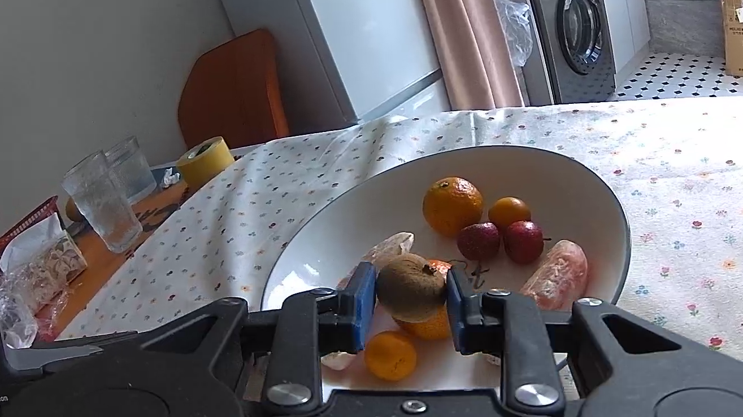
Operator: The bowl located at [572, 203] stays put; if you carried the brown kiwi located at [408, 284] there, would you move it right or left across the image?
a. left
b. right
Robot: b. right
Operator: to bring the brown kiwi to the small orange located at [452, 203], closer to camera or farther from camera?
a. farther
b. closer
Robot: a. farther
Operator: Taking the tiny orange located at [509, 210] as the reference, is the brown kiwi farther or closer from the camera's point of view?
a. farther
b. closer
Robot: b. closer
